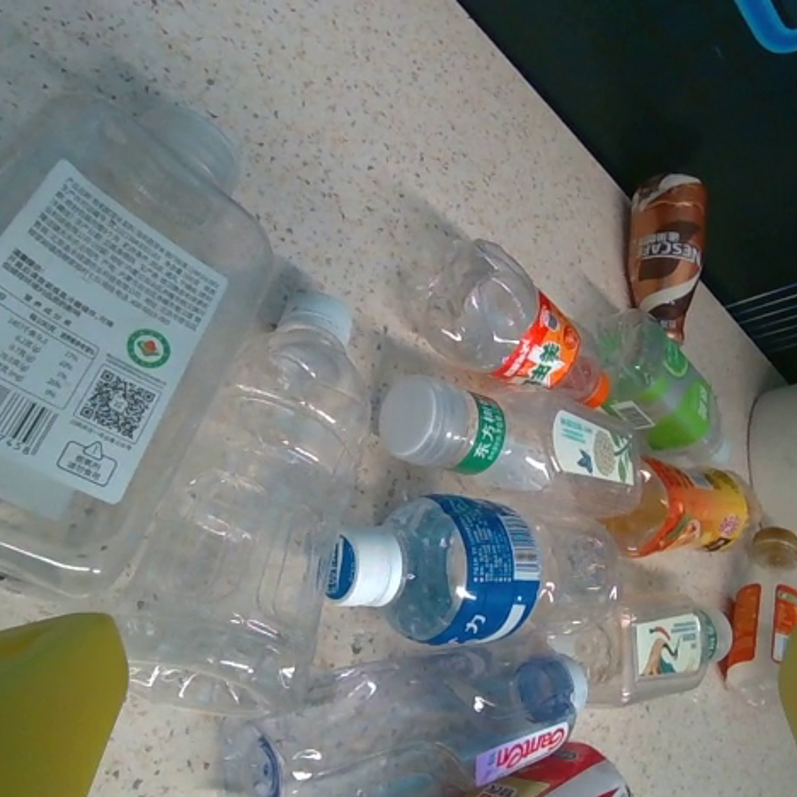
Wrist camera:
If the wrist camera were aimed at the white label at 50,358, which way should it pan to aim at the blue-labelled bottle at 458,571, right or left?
Right

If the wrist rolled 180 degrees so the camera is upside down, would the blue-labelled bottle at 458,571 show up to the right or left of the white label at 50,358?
Left

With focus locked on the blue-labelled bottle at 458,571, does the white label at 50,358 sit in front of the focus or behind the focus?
In front of the focus

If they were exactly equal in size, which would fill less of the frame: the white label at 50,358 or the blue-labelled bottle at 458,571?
The blue-labelled bottle

